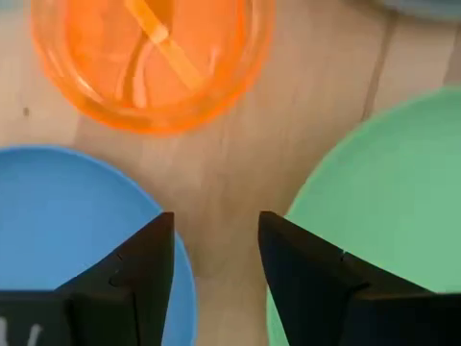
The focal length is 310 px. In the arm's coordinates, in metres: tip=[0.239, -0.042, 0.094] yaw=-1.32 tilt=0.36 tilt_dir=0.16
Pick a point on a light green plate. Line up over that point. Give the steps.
Light green plate: at (394, 198)
Spot straight below the gripper: (198, 206)
Gap right in the image: about 0.131 m
Gap up in the image: about 0.004 m
Image right, in the arm's axes = (cos(yaw), sin(yaw)) = (cos(-1.32), sin(-1.32)) = (0.248, -0.969)
Image up, in the arm's axes = (-sin(yaw), cos(yaw)) = (0.969, 0.248)
Move = gap right * image right + gap up * image up = 0.131 * (0.248, -0.969) + 0.004 * (0.969, 0.248) = (0.036, -0.126) m
New position = tip + move = (0.239, -0.042) + (0.036, -0.126) = (0.275, -0.168) m
Length of the move = sqrt(0.036^2 + (-0.126)^2) = 0.131 m
Lined up to begin with (within 0.02 m)? 0.131 >= 0.02, so no
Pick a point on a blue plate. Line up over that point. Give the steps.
Blue plate: at (23, 215)
Spot straight below the gripper: (198, 206)
Gap right in the image: about -0.117 m
Gap up in the image: about -0.005 m
Image right, in the arm's axes = (cos(yaw), sin(yaw)) = (cos(-1.32), sin(-1.32)) = (0.248, -0.969)
Image up, in the arm's axes = (-sin(yaw), cos(yaw)) = (0.969, 0.248)
Move = gap right * image right + gap up * image up = -0.117 * (0.248, -0.969) + (-0.005) * (0.969, 0.248) = (-0.034, 0.112) m
New position = tip + move = (0.239, -0.042) + (-0.034, 0.112) = (0.205, 0.070) m
Length of the move = sqrt((-0.034)^2 + 0.112^2) = 0.117 m
Lined up to begin with (within 0.02 m)? 0.117 >= 0.02, so no
